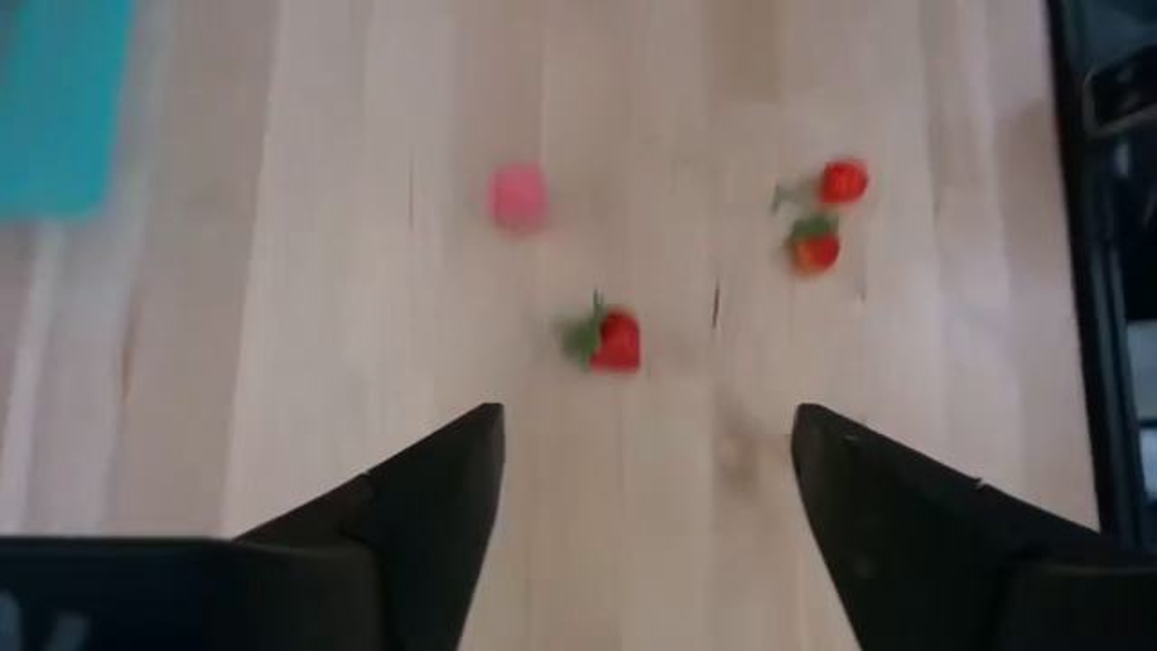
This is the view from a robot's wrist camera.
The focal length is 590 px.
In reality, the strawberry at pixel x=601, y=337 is 4 cm wide.
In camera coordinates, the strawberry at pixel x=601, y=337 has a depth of 28 cm.
